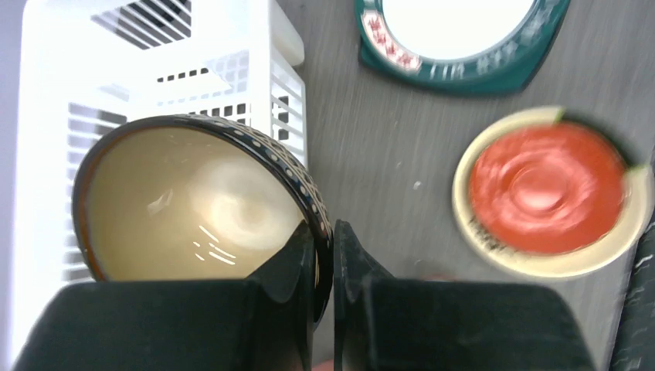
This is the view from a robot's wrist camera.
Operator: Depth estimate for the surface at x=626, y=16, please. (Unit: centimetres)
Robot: roughly 29.4 cm
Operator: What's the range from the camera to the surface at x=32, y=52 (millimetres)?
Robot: roughly 367 mm
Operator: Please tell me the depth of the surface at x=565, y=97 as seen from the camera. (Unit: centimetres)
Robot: roughly 30.7 cm
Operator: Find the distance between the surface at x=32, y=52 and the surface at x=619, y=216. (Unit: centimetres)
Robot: roughly 60.4 cm
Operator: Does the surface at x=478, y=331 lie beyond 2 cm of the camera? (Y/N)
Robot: Y
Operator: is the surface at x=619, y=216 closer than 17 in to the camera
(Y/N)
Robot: Y
